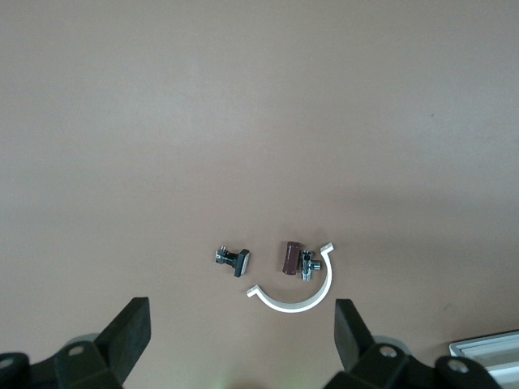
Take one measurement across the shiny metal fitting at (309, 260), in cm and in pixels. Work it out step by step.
Real size: about 4.8 cm
Edge pixels: (309, 252), (311, 275)
Size in pixels = sqrt((311 - 309)^2 + (275 - 252)^2) = 23 px
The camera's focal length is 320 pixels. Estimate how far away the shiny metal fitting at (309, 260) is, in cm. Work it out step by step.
Depth = focal length * real size / size in pixels = 320 * 4.8 / 23 = 66.8 cm
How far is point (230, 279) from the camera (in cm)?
65.6
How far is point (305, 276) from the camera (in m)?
0.62
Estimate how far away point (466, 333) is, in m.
0.64
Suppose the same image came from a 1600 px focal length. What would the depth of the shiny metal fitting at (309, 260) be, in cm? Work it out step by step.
Depth = focal length * real size / size in pixels = 1600 * 4.8 / 23 = 333.9 cm
